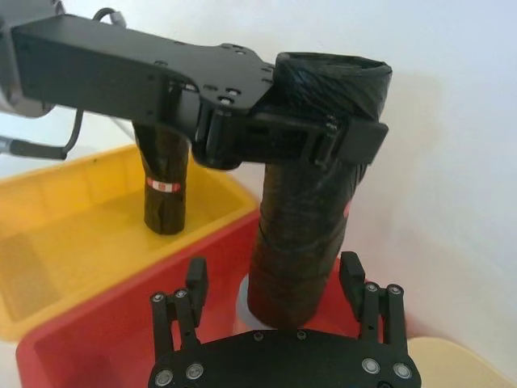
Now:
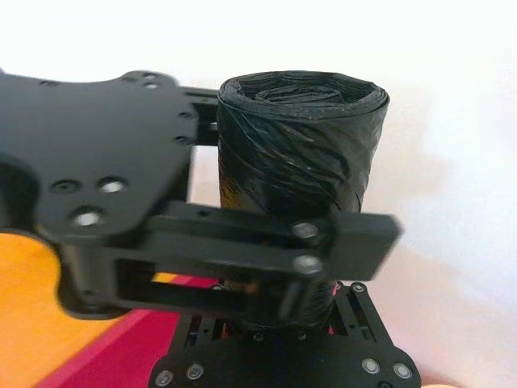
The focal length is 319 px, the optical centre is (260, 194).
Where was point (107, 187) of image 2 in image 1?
[230, 92]
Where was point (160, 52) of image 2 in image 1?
[228, 40]
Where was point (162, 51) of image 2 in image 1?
[230, 39]
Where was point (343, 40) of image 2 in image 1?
[384, 34]
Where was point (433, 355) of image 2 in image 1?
[438, 314]
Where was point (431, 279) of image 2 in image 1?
[442, 241]
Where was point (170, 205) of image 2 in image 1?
[267, 109]
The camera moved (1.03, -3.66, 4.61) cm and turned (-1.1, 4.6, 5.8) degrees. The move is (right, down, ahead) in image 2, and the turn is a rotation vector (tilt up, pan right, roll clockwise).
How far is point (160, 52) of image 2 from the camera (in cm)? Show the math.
Same point in image 1: (228, 40)
Lens distortion: small
Without the rotation = (228, 40) rotated by (1.1, -4.6, -5.8) degrees = (185, 36)
Shift in x = 185 - 160 = 25 px
Pixels from centre = 185 - 260 = -75 px
Depth = (focal length * move right - pixels from centre * move ahead) / shift = (319 * 1.03 - (-75) * 4.61) / 25 = (328.57 - (-345.75)) / 25 = 674.32 / 25 = 27.0 cm
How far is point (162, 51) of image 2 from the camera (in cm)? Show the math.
Same point in image 1: (230, 39)
Lens distortion: small
Without the rotation = (230, 39) rotated by (1.1, -4.6, -5.8) degrees = (187, 35)
Shift in x = 187 - 162 = 25 px
Pixels from centre = 187 - 260 = -73 px
Depth = (focal length * move right - pixels from centre * move ahead) / shift = (319 * 1.03 - (-73) * 4.61) / 25 = (328.57 - (-336.53)) / 25 = 665.1 / 25 = 26.6 cm
